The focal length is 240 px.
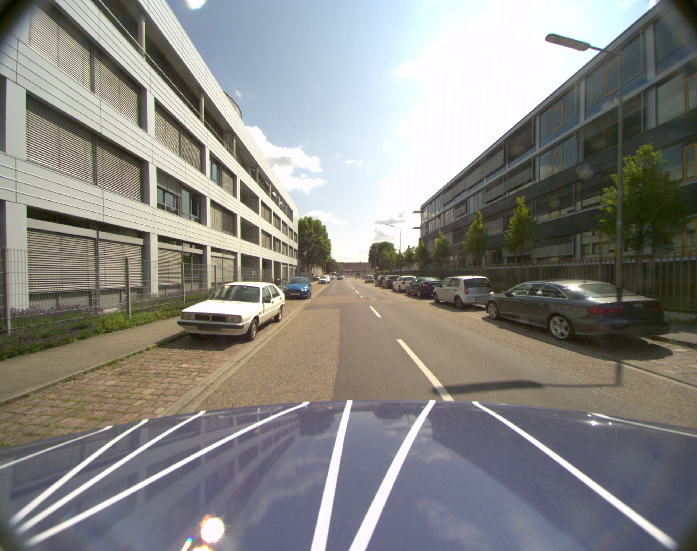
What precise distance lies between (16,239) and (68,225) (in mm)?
3471

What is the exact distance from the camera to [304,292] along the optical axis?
51.5 ft

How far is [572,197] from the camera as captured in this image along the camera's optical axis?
737 inches

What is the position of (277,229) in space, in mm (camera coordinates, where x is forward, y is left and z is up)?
(33494, 9916, 6649)

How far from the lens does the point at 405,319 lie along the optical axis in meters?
8.48

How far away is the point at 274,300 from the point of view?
27.5 feet

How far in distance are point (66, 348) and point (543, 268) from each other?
52.4ft

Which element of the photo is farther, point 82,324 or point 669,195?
point 669,195

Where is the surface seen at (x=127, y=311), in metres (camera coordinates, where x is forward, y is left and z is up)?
(6.68, 6.09, -0.90)

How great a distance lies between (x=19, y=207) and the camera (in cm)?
666

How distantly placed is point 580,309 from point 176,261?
1664cm

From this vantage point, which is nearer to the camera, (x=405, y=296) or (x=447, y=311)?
(x=447, y=311)

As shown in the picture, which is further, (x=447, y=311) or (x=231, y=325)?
(x=447, y=311)

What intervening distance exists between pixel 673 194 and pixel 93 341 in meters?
17.5

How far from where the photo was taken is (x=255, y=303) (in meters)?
7.72

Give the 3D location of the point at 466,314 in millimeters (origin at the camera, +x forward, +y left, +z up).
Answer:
(9879, -4702, -1459)

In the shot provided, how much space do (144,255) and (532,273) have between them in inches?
712

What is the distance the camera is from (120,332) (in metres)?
6.33

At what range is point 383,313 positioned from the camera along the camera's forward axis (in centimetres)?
970

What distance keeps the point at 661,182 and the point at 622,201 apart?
2.43 m

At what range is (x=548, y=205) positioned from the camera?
20697mm

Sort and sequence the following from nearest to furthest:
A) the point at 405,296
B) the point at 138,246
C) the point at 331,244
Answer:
1. the point at 138,246
2. the point at 405,296
3. the point at 331,244

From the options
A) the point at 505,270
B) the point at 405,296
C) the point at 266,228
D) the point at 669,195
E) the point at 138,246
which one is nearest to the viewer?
the point at 669,195
